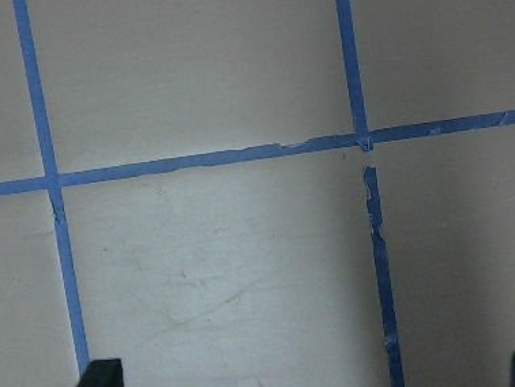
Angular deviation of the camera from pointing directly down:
10 deg
